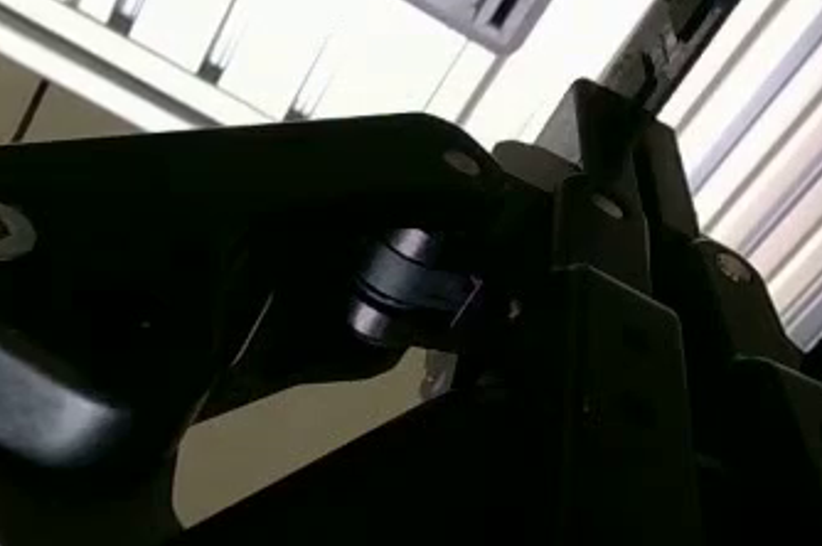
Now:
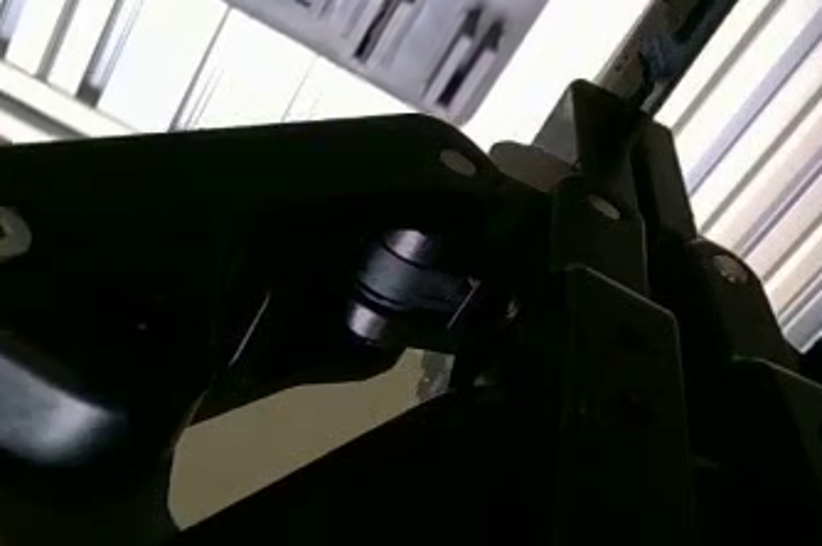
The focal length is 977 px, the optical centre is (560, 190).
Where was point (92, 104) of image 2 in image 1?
[124, 32]
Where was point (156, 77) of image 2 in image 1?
[191, 3]
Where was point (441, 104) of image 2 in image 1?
[493, 26]
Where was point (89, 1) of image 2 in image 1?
out of view
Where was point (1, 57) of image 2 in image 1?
out of view
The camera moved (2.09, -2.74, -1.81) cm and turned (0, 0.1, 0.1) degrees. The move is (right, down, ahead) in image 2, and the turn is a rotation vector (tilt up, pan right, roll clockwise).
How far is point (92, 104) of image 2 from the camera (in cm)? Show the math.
In image 1: (124, 32)
Lens distortion: small
Corrected for the turn = (124, 32) rotated by (0, -0.1, -0.1) degrees = (122, 33)
Disparity in y = 33 − 104 = -71 px
Pixels from centre = 33 − 190 = -157 px
Depth = (focal length × move down − pixels from centre × move ahead) / disparity = (977 × (-2.74) − (-157) × (-1.81)) / (-71) = (-2676.98 − 284.17) / (-71) = -2961.15 / (-71) = 41.7 cm
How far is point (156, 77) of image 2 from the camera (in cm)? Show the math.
In image 1: (191, 3)
Lens distortion: small
Corrected for the turn = (191, 3) rotated by (0, -0.1, -0.1) degrees = (189, 4)
Disparity in y = 4 − 77 = -73 px
Pixels from centre = 4 − 190 = -186 px
Depth = (focal length × move down − pixels from centre × move ahead) / disparity = (977 × (-2.74) − (-186) × (-1.81)) / (-73) = (-2676.98 − 336.66) / (-73) = -3013.64 / (-73) = 41.3 cm
